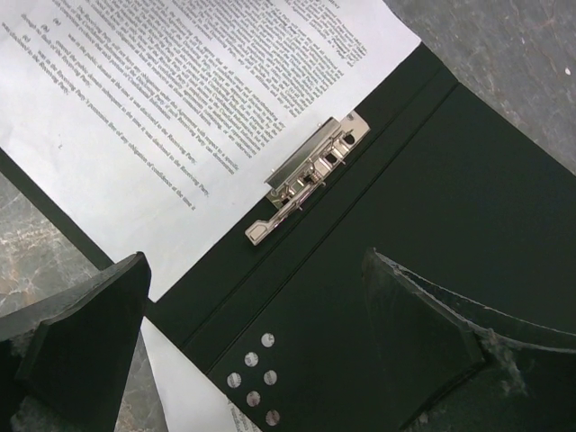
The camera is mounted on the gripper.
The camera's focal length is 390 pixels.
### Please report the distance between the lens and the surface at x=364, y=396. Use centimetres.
Around 24.2 cm

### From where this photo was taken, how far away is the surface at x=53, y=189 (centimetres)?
Around 21.2 cm

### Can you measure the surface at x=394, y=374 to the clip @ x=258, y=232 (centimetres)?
Around 13.6 cm

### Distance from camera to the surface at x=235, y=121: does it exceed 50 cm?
No

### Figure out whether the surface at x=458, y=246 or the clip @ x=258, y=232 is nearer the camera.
The clip @ x=258, y=232

